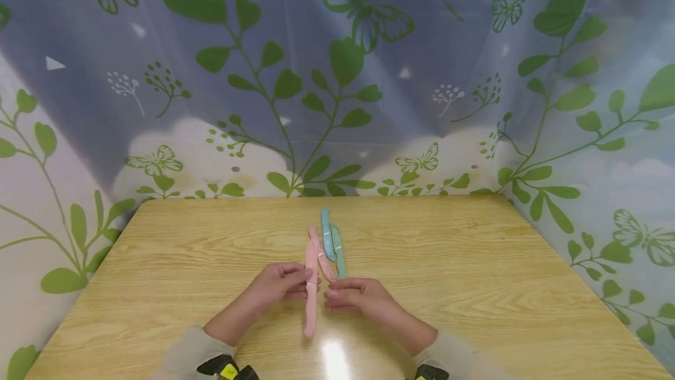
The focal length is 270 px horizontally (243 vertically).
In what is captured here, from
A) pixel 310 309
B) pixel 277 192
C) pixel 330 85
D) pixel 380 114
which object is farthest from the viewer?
pixel 277 192

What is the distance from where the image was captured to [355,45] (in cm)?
42.8

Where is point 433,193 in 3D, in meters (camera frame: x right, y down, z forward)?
(0.274, 0.010, 0.759)

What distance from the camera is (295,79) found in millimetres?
469

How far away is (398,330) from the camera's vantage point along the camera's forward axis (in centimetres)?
38.0

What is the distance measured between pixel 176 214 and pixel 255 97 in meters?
0.39

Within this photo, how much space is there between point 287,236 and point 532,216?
626mm

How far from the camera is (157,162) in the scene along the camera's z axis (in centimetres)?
60.8

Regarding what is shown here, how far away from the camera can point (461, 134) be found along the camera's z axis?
61.8 centimetres

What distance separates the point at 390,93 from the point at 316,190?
1.079 feet

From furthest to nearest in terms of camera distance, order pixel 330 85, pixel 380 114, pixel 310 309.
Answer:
pixel 380 114, pixel 330 85, pixel 310 309

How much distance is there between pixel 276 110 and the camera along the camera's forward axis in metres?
0.51

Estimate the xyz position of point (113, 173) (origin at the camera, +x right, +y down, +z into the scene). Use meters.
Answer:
(-0.491, -0.041, 0.582)

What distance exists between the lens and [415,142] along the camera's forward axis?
0.60m

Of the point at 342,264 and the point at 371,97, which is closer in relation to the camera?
the point at 371,97

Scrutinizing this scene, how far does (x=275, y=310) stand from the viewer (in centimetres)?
47.7

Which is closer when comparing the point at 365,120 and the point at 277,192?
the point at 365,120

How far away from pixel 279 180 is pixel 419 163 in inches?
13.57

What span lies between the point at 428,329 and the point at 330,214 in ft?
1.24

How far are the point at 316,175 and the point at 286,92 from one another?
236mm

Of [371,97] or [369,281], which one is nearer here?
[369,281]

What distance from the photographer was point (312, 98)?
1.633 ft

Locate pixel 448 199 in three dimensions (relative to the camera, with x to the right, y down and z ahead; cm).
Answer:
(31.7, 3.1, 76.0)
